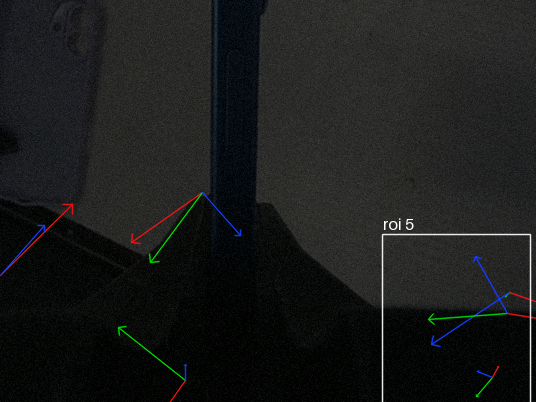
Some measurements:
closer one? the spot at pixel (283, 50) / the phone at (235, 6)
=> phone at (235, 6)
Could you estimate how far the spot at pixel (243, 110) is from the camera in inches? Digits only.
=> 3.8
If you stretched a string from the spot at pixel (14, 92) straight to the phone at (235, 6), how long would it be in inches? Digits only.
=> 15.8
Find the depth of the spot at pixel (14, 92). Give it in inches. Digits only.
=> 17.3
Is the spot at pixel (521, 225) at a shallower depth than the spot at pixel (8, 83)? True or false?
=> true
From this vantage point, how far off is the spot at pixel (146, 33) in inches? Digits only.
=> 14.9
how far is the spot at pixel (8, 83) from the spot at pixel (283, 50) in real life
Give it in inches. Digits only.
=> 9.3
